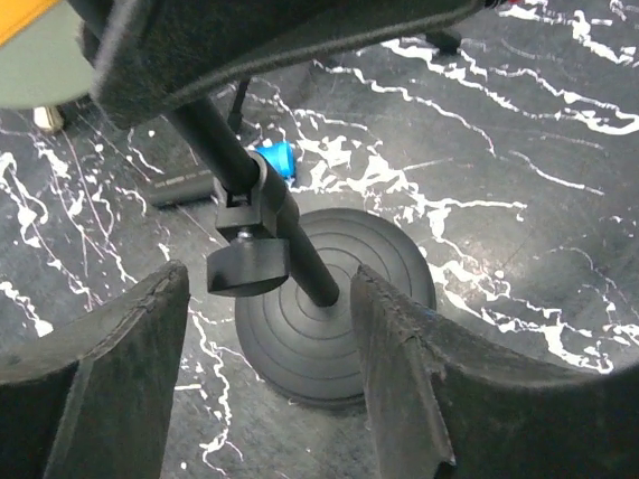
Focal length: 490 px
Prompt: find the forward offset of the small blue cylinder at pixel x=279, y=149 from the fingertips along the gripper's pointing direction
Round it.
Response: The axial distance from the jaws to the small blue cylinder at pixel x=279, y=149 is 16 cm.

